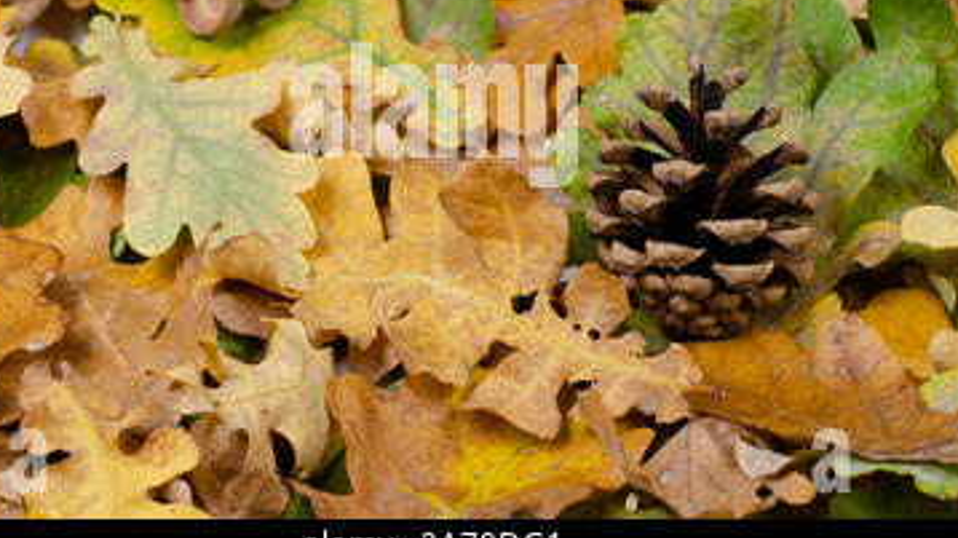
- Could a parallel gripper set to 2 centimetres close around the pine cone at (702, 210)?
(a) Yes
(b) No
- b
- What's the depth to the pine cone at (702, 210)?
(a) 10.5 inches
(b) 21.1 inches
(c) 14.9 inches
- c
